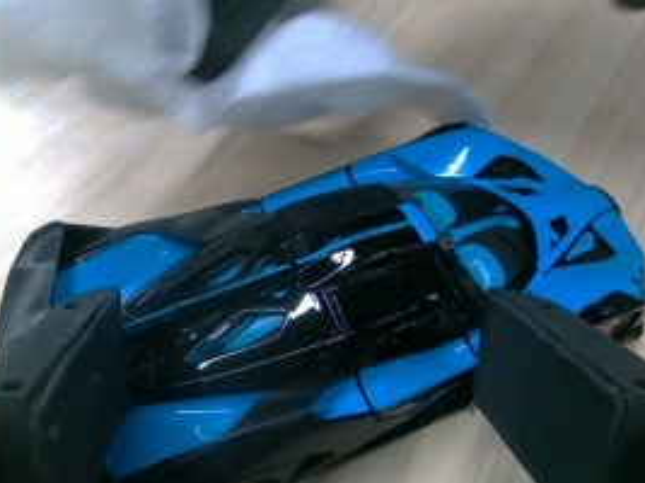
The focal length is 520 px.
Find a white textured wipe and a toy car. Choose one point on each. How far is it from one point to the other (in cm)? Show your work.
White textured wipe: at (320, 68), depth ≈ 11.9 cm
Toy car: at (303, 293), depth ≈ 10.1 cm
Offset in the image plane ≈ 5.2 cm
Depth offset = 11.9 - 10.1 = 1.8 cm
Straight-line distance = √(offset in the image plane² + depth offset²) = √(5.2² + 1.8²) = 5.5 cm
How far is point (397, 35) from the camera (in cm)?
20.7
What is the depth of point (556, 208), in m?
0.112
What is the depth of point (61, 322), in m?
0.076
